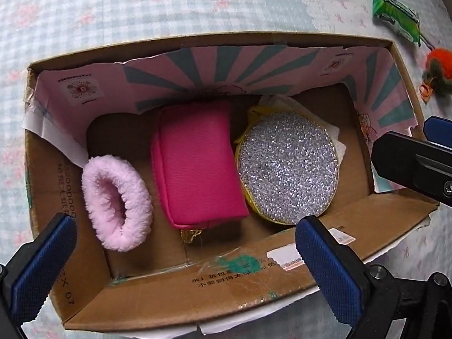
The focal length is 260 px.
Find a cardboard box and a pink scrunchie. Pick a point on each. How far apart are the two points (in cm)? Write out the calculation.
Cardboard box: pixel (169, 281), depth ≈ 17.7 cm
Pink scrunchie: pixel (117, 199), depth ≈ 19.2 cm
Gap in the image plane ≈ 7.3 cm
Depth gap = 19.2 - 17.7 = 1.5 cm
Straight-line distance = √(gap in the image plane² + depth gap²) = √(7.3² + 1.5²) = 7.5 cm
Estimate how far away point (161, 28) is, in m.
0.271
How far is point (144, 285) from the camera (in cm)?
17.9
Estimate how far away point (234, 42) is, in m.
0.170
